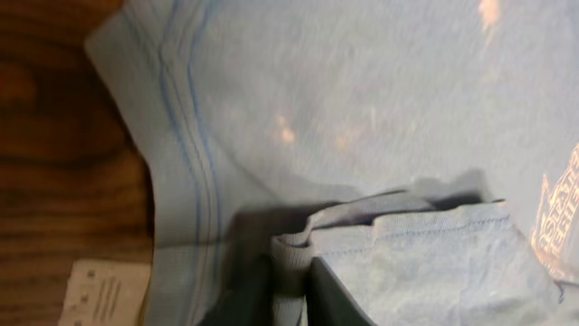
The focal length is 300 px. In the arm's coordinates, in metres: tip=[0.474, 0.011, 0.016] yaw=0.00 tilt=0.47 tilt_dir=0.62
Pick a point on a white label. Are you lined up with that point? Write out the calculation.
White label: pixel (100, 292)
Spot straight below the gripper: (281, 259)
Offset right in the image ≈ -0.058 m
Offset up in the image ≈ -0.010 m
Image right, in the arm's axes = (cos(yaw), sin(yaw)) = (cos(0.00), sin(0.00)) = (1.000, 0.000)
Image up, in the arm's axes = (-sin(yaw), cos(yaw)) = (0.000, 1.000)
Move = offset right · image right + offset up · image up = -0.058 · (1.000, 0.000) + (-0.010) · (0.000, 1.000) = (-0.058, -0.010) m
Goal = tip + move = (0.474, 0.011) + (-0.058, -0.010) = (0.416, 0.001) m
Length of the move = √((-0.058)² + (-0.010)²) = 0.059 m
Lined up (within 0.02 m)? 0.059 ≥ 0.02, so no
